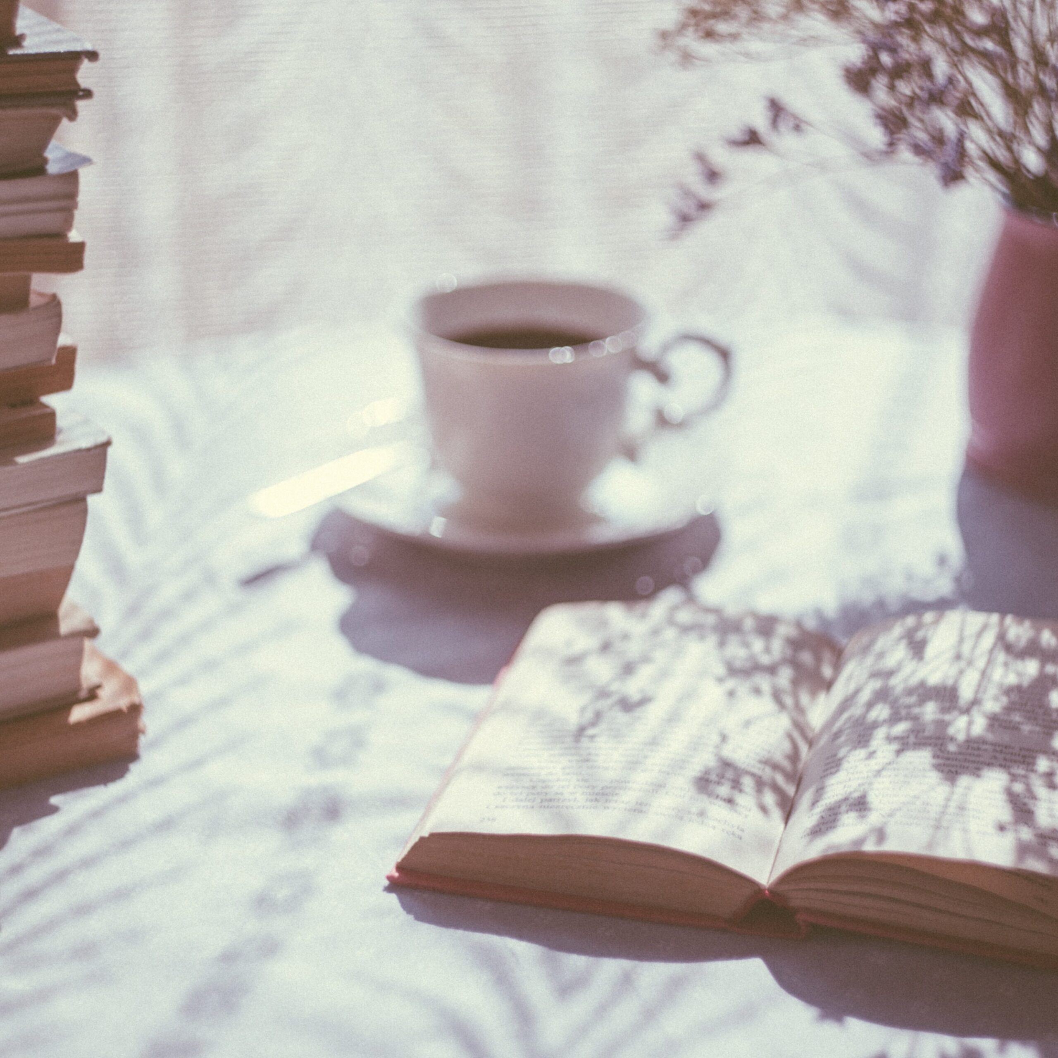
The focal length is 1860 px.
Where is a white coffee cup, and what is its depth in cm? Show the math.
Location: (537, 391)
Edges: (432, 436), (708, 337)
Size in pixels = sqrt((708 - 432)^2 + (436 - 337)^2) = 293 px
Actual size ≈ 10.7 cm
Depth = focal length * actual size / size in pixels = 1860 * 10.7 / 293 = 67.9 cm
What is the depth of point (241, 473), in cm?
73.4
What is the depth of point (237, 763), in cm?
57.1
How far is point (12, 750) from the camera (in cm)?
55.5
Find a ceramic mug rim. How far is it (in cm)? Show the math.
Location: (535, 354)
Edges: (408, 323), (645, 323)
Size in pixels = 645 - 408 = 237 px
Actual size ≈ 8.6 cm
Depth = focal length * actual size / size in pixels = 1860 * 8.6 / 237 = 67.5 cm
